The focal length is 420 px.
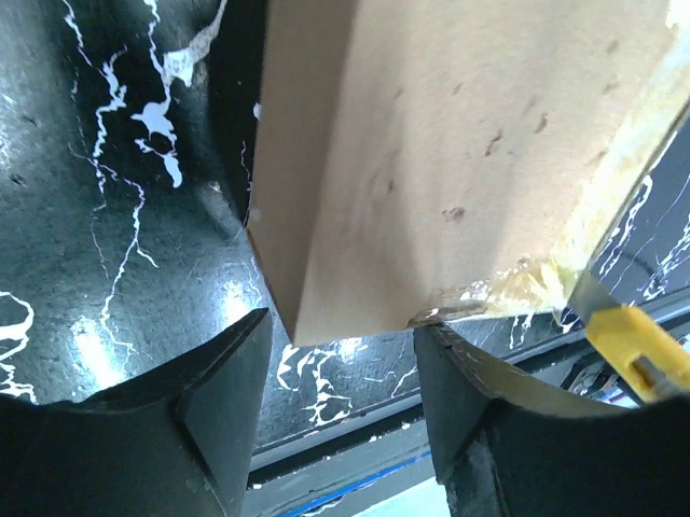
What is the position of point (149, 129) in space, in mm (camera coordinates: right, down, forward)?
(-57, -38, 120)

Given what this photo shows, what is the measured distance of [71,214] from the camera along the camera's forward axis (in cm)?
12.4

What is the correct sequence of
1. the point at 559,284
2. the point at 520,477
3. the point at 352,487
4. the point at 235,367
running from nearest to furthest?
the point at 520,477, the point at 235,367, the point at 559,284, the point at 352,487

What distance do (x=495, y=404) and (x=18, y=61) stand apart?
0.13 metres

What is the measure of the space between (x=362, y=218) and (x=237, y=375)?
0.05m

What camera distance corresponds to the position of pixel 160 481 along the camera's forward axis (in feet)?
0.21

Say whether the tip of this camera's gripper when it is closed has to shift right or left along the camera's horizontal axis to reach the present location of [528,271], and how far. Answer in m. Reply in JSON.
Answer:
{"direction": "right", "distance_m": 0.059}

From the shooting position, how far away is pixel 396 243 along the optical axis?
10.3 cm

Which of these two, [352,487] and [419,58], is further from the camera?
[352,487]

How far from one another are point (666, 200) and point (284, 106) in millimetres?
300

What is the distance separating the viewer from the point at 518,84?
0.09m

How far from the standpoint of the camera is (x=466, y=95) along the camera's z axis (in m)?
0.08

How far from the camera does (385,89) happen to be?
77mm

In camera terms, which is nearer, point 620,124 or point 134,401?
point 134,401

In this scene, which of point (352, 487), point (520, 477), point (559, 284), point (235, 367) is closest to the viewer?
point (520, 477)

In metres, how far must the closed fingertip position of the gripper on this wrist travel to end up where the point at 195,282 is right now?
0.06

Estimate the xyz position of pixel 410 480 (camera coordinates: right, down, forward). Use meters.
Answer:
(0.058, 0.201, 0.383)

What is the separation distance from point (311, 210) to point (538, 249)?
7.4cm

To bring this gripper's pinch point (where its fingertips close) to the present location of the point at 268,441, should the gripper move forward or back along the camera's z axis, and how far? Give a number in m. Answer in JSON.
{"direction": "forward", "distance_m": 0.097}

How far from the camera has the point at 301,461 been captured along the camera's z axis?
0.28 meters

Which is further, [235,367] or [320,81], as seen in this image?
[235,367]

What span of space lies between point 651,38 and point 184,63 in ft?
0.38

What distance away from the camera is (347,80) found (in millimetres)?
73

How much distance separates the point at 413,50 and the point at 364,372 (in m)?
0.20

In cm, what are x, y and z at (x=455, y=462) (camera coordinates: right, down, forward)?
(2.5, 4.5, 9.4)

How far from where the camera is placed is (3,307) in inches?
5.18

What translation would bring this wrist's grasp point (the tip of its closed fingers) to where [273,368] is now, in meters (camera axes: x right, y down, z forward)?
(-0.034, 0.034, 0.059)
